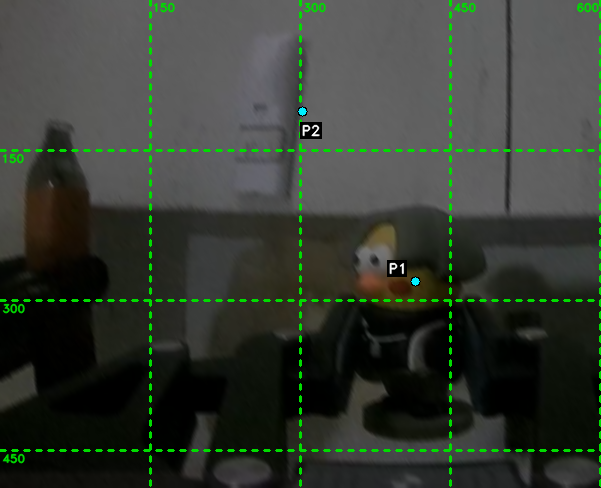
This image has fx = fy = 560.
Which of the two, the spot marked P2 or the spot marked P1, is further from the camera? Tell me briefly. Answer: The spot marked P2.
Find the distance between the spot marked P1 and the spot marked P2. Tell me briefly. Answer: Roughly 13.2 inches.
